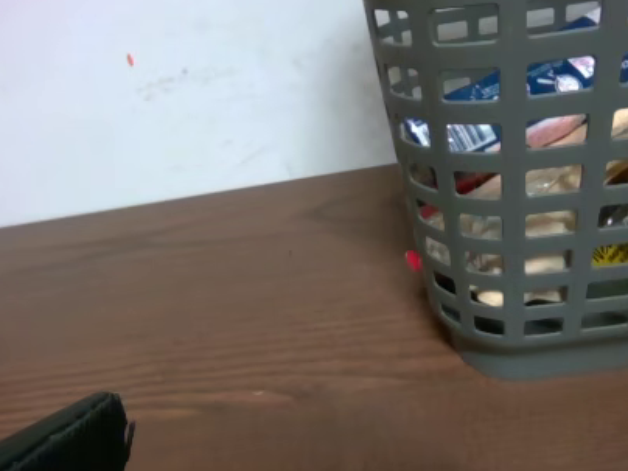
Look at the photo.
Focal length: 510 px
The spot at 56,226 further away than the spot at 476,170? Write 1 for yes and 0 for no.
1
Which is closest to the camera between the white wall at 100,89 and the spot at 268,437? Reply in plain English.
The spot at 268,437 is closest.
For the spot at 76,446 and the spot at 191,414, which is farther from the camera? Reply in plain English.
The more distant is the spot at 191,414.
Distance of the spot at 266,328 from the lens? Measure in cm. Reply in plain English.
Around 39.0 cm.
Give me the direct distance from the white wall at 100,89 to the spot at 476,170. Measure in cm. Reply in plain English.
About 51.0 cm apart.
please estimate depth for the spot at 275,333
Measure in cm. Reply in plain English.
I'd say 38.2 cm.
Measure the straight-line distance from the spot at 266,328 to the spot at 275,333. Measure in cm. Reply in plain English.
~1.1 cm
